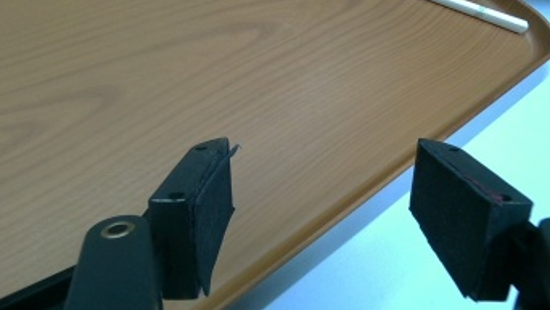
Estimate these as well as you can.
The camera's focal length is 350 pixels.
- Between the spot at (290, 95) and the spot at (187, 285), which is further from where the shot was taken?
- the spot at (290, 95)
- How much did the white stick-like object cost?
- Can't tell from the photo
- Which is at less depth: the spot at (526, 52) or the spot at (79, 45)?
- the spot at (79, 45)
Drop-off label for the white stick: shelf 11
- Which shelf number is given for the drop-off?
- Shelf 11
- Estimate how far from the lens the spot at (385, 304) is.
- about 0.149 m
- How much greater is the camera distance to the brown wooden tray at (148, 60) than to the spot at (465, 212)?
- about 0.122 m
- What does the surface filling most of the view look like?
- Brown wood grain with a raised edge
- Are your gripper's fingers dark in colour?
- Yes, your gripper's fingers are black.
